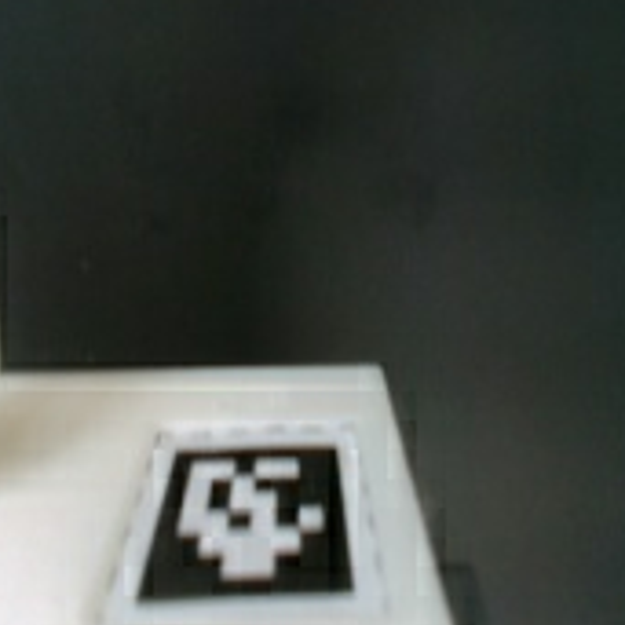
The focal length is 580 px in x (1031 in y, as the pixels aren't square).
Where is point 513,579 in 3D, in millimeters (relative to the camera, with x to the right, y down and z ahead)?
(51, 38, 147)

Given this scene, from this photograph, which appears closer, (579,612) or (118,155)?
(118,155)

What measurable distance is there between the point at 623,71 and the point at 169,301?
103mm

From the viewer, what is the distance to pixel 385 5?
0.12 meters

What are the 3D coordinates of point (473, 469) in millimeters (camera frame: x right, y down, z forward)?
(39, 21, 141)

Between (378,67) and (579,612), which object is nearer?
(378,67)

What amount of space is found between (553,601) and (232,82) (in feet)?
0.35

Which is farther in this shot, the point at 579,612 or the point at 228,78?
the point at 579,612

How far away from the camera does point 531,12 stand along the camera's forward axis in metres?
0.12

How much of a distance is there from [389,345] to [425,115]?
0.03m

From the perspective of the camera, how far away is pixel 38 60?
12.0 centimetres

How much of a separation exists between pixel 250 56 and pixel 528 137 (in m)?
0.06

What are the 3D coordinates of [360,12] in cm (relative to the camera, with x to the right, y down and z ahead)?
(1.0, -3.5, 12.1)

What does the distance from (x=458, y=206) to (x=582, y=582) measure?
6.6 centimetres

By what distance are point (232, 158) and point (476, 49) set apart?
0.05 meters

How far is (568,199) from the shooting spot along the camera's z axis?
13.0cm

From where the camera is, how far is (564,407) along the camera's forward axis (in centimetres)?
13.9

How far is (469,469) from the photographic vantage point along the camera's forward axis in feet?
0.46

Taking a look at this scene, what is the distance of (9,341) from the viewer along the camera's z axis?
131mm

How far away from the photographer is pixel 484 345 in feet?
0.44

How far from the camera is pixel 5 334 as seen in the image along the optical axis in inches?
5.13
